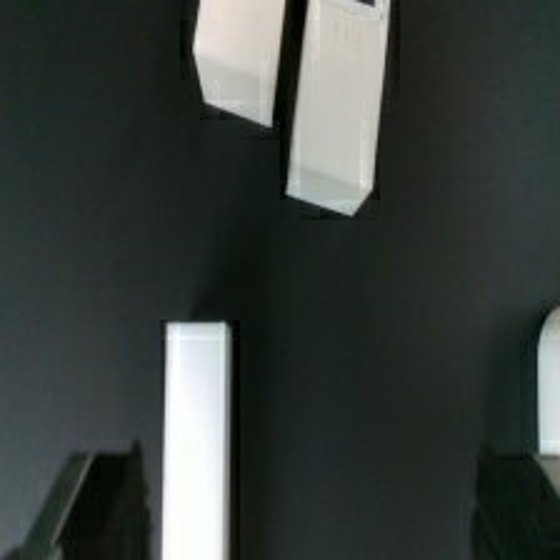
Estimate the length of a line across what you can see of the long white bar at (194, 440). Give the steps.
Physical span ≈ 2.1 cm
Edges: (166, 440), (228, 441)
Span in pixels = √((228 − 166)² + (441 − 440)²) = 62 px
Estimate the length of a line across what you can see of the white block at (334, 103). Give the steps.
Physical span ≈ 3.0 cm
Edges: (299, 100), (378, 108)
Span in pixels = √((378 − 299)² + (108 − 100)²) = 79 px
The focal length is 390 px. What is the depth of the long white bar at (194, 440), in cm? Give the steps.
Distance = focal length × physical span ÷ span in pixels = 390 × 2.1 ÷ 62 = 13.2 cm
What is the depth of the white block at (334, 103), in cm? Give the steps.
Distance = focal length × physical span ÷ span in pixels = 390 × 3.0 ÷ 79 = 14.8 cm
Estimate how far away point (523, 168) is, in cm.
18.3
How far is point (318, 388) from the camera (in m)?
0.17
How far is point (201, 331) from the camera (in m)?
0.14
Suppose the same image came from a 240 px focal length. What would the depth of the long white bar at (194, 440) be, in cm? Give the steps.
Distance = focal length × physical span ÷ span in pixels = 240 × 2.1 ÷ 62 = 8.1 cm
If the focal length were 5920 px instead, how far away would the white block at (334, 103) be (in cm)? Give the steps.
Distance = focal length × physical span ÷ span in pixels = 5920 × 3.0 ÷ 79 = 224.8 cm
